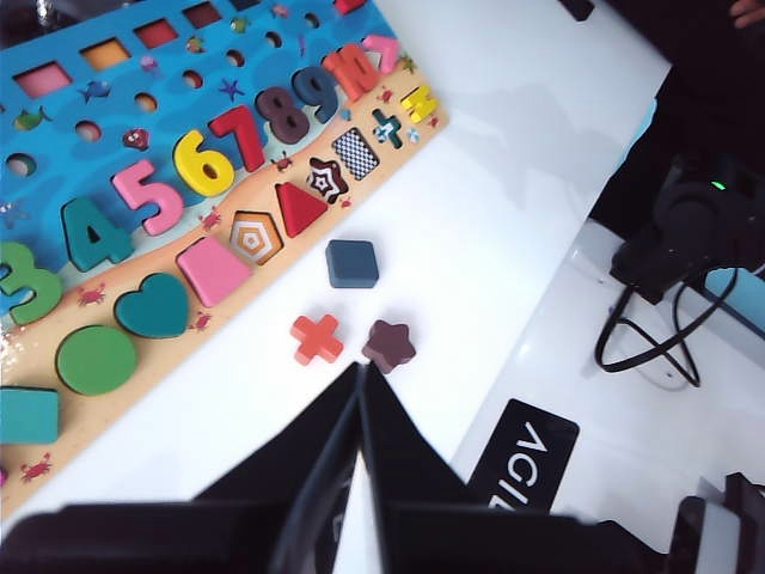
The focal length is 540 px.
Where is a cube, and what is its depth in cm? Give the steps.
Location: (353, 264)
Endpoints: (326, 264), (377, 264)
Apparent span = 377 - 326 = 51 px
Actual span ≈ 3.4 cm
Distance from the camera = focal length · actual span / apparent span = 540 · 3.4 / 51 = 36.0 cm
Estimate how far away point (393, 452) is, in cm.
7.9
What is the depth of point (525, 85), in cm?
55.7
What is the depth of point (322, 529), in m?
0.081
